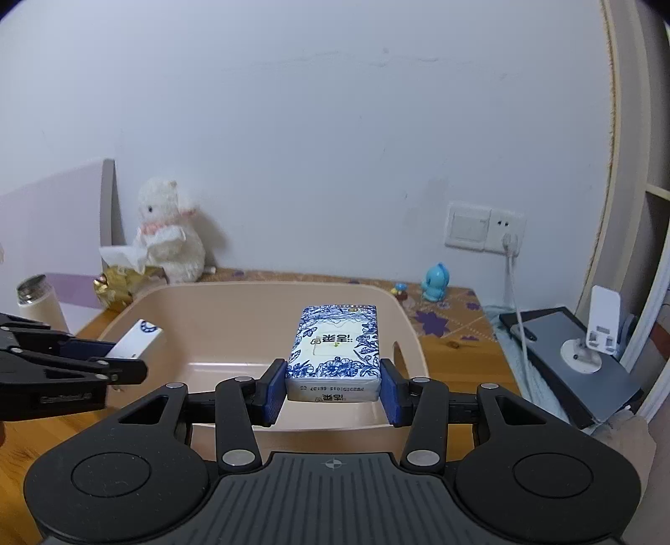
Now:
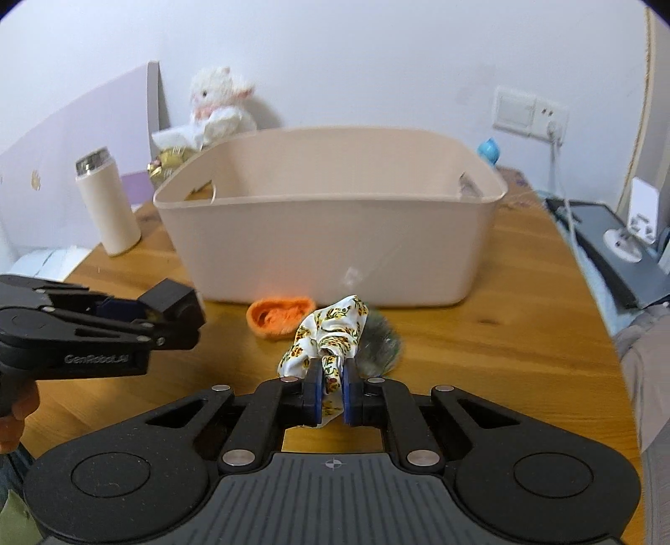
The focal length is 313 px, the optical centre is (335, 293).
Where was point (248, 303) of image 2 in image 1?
hidden
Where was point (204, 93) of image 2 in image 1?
[150, 209]
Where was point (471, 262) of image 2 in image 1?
hidden
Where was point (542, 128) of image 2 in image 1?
[497, 242]
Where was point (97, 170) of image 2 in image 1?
[37, 301]
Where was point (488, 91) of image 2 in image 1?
[440, 208]
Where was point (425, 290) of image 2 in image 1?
hidden
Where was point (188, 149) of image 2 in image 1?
[132, 270]
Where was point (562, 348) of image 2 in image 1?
hidden
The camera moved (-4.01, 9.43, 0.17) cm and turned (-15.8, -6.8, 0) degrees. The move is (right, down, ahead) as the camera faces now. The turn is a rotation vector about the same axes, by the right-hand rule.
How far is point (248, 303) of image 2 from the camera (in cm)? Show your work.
Match in image 1: hidden, so can't triangulate
Depth ≈ 28.4 cm
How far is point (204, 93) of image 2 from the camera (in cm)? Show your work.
Match in image 1: (150, 209)
Lens distortion: too large to triangulate
Depth ≈ 49.4 cm
